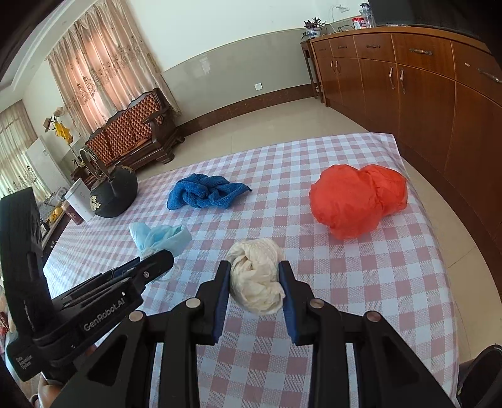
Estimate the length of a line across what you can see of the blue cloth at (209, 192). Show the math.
Physical span ≈ 4.2 cm
Opposite edges: (209, 176), (209, 206)
Span in the image = 206 − 176 = 30 px
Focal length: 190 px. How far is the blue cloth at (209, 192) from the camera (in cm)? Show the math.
Depth = focal length × physical span ÷ span in the image = 190 × 4.2 ÷ 30 = 26.6 cm
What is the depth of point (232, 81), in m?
1.917
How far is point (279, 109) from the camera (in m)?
1.991
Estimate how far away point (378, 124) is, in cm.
95.9
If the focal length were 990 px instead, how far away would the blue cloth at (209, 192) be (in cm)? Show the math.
Depth = focal length × physical span ÷ span in the image = 990 × 4.2 ÷ 30 = 138.6 cm
